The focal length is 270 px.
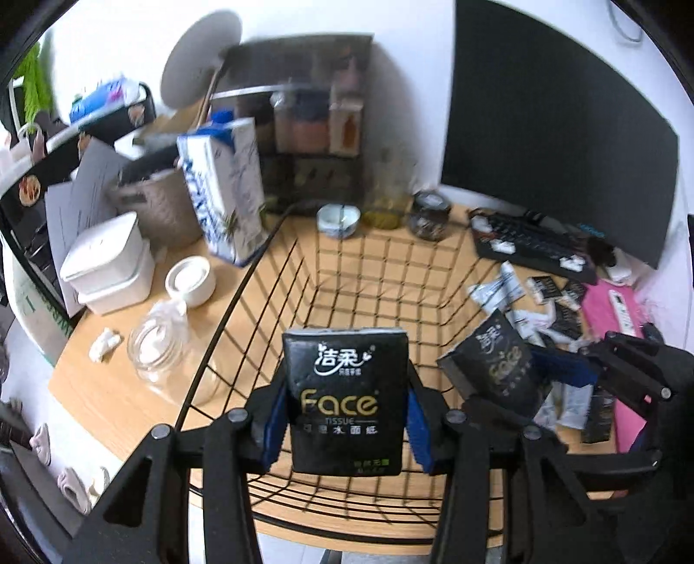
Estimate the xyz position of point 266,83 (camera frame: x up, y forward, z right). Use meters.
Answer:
(0.310, 0.284, -0.112)

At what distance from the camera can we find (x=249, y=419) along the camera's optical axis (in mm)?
73

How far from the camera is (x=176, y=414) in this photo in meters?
0.225

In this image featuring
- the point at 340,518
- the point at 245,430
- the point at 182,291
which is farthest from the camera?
the point at 182,291

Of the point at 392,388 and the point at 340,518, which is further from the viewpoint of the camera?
the point at 340,518

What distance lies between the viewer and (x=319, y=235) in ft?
1.368

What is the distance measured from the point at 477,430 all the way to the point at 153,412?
1.014 ft

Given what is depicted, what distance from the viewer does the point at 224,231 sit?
315 millimetres

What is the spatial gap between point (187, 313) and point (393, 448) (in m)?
0.313

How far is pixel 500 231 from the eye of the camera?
0.409 meters

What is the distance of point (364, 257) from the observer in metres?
0.389

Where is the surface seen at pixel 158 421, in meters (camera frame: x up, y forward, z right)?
(-0.137, 0.216, -0.203)

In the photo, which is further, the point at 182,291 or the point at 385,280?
the point at 385,280

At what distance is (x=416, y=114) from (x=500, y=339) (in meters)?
0.460

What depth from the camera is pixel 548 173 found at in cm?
25.7

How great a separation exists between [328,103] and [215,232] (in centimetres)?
23.7

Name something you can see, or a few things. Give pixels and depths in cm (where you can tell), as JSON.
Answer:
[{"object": "wire basket", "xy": [373, 278]}, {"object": "wooden desk", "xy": [143, 391], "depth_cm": 23.5}]

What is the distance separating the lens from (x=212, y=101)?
0.965ft
